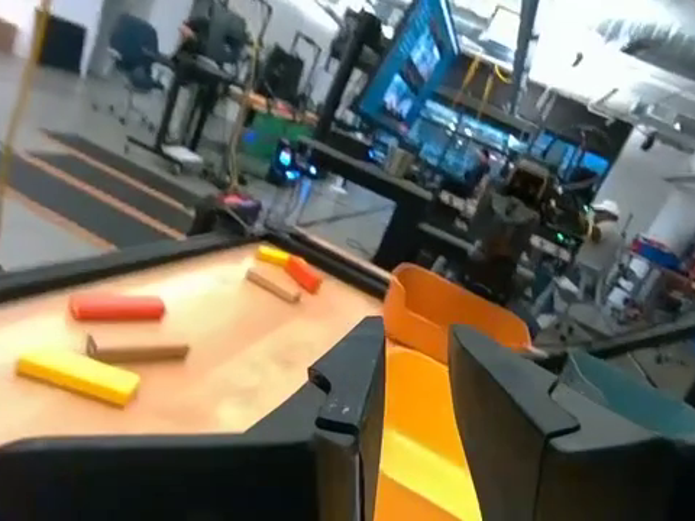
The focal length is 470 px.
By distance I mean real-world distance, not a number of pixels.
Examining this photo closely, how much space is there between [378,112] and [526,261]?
3.219 ft

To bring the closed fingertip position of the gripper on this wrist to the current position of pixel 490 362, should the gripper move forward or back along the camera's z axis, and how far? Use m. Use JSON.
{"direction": "back", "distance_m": 0.027}

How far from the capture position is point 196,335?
1.537ft

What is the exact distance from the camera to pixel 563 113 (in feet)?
16.16

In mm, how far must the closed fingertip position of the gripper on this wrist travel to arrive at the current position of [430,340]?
521

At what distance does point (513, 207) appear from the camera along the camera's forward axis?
22.29 inches

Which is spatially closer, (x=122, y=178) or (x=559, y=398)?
(x=559, y=398)

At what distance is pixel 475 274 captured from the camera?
72.6 cm

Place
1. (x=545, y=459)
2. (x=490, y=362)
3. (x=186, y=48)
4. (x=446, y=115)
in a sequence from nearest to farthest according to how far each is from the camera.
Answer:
(x=545, y=459) → (x=490, y=362) → (x=186, y=48) → (x=446, y=115)

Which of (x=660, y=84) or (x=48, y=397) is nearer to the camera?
(x=48, y=397)

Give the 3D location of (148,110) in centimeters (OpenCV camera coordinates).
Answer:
(-219.5, -165.9, 532.9)

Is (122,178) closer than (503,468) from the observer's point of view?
No

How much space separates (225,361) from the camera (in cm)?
44.8

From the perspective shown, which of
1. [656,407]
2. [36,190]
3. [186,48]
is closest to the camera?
[656,407]

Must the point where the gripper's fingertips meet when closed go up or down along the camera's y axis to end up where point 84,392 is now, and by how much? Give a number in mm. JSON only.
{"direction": "down", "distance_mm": 73}

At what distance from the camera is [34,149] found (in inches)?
135.15

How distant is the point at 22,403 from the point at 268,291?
34.4 cm

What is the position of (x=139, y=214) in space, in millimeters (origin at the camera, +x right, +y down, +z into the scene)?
(-1323, -291, 3080)

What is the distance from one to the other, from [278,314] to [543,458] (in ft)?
1.76

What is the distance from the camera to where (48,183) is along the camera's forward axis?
117.08 inches

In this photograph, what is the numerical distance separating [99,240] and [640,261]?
198.22 inches

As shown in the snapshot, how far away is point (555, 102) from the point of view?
4.90 meters

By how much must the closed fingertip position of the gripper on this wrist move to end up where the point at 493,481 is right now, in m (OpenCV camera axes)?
(0.008, 0.017, -0.031)

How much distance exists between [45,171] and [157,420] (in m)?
3.39

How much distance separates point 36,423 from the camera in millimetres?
303

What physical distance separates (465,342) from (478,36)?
5.43m

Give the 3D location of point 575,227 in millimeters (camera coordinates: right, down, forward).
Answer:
(276, -39, 550)
